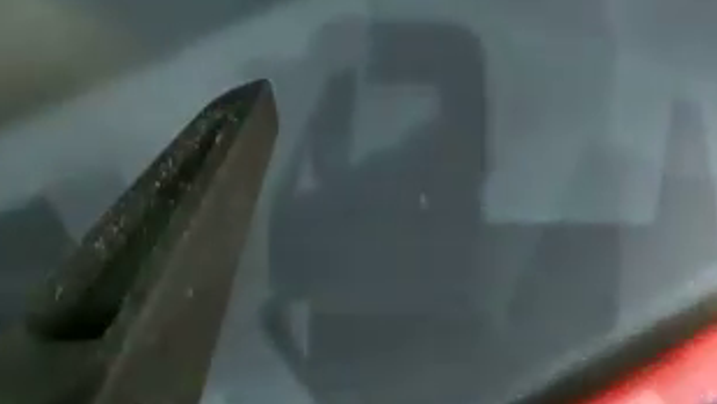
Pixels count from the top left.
From the viewpoint of this photo, the point at column 604, row 145 is 190mm away.
Relative to the camera, the point at column 690, row 277 sits at a depth of 179mm.
In terms of distance to the camera, between the point at column 518, row 393 and the point at column 10, row 354 the larger belongs to the point at column 518, row 393.
